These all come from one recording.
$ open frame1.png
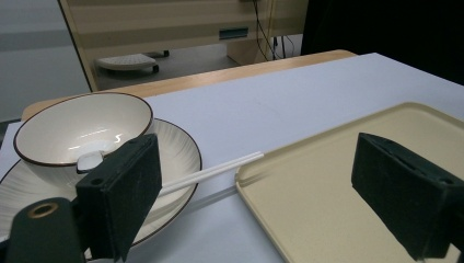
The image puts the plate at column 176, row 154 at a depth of 11.1 inches.
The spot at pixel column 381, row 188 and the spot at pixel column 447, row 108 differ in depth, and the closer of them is the spot at pixel column 381, row 188.
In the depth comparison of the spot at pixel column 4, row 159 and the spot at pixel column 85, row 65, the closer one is the spot at pixel column 4, row 159.
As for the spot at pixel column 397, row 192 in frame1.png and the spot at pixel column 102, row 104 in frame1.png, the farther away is the spot at pixel column 102, row 104 in frame1.png.
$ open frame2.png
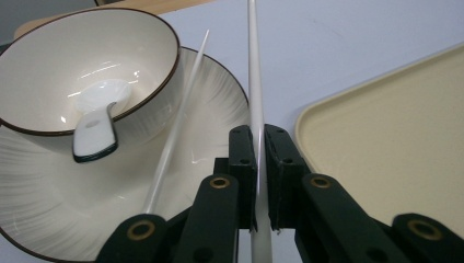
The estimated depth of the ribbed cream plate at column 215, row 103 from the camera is 8.2 inches.
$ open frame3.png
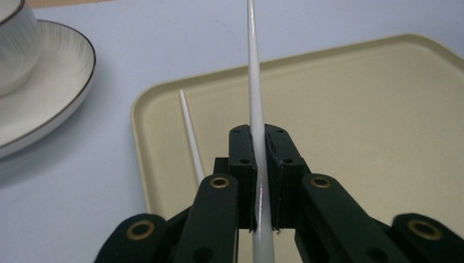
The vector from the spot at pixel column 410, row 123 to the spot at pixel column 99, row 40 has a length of 14.0 inches.
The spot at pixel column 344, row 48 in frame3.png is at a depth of 11.2 inches.
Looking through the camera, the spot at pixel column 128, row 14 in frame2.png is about 7.0 inches away.
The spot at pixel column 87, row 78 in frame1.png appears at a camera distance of 48.4 inches.
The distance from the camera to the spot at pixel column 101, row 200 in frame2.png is 6.6 inches.
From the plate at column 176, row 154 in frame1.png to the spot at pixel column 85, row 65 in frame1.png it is 46.9 inches.
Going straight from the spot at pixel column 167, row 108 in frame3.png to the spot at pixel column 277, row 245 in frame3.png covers 5.8 inches.
